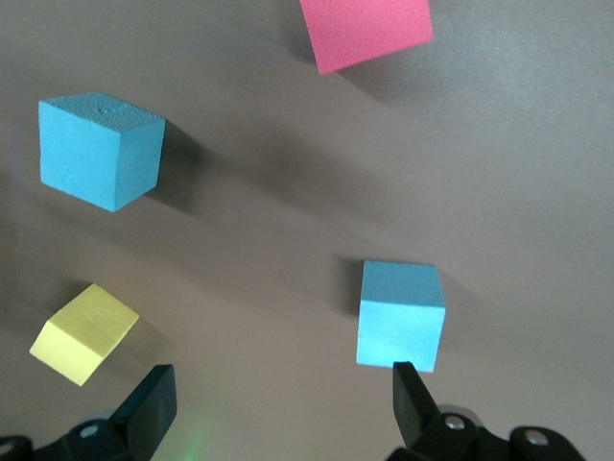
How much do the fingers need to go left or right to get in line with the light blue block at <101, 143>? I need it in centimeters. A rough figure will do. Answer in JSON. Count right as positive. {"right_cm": -13}
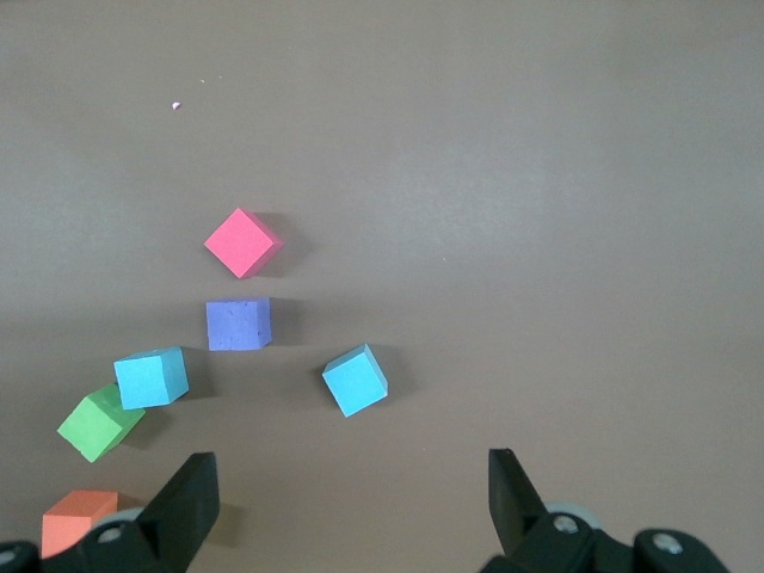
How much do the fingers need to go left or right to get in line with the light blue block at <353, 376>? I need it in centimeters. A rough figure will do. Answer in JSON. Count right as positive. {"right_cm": -2}
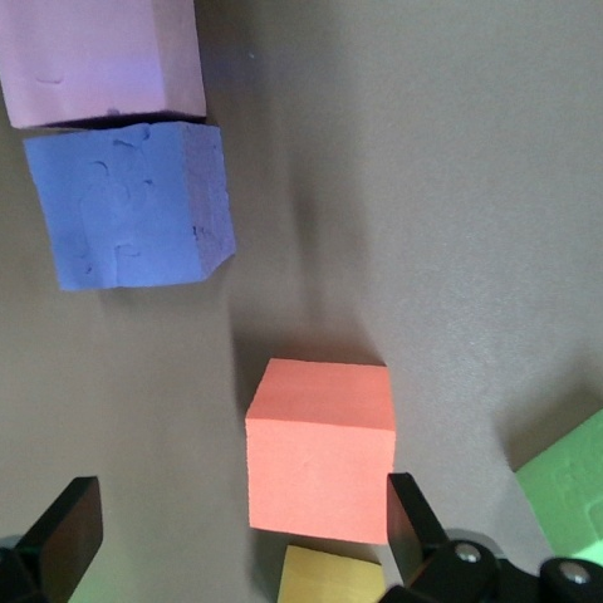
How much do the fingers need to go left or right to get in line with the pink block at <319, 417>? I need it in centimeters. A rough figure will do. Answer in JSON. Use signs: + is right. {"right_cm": 3}
